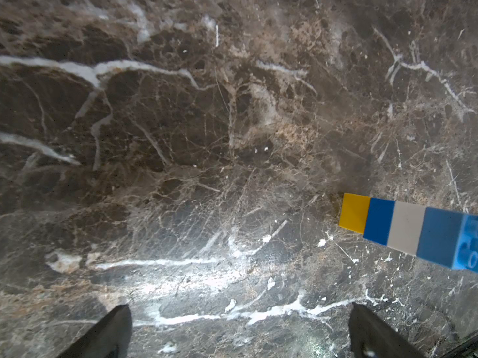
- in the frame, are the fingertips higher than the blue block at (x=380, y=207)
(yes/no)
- No.
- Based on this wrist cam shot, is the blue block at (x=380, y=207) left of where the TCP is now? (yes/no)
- No.
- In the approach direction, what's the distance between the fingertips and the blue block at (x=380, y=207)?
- 8.6cm from the fingertips.
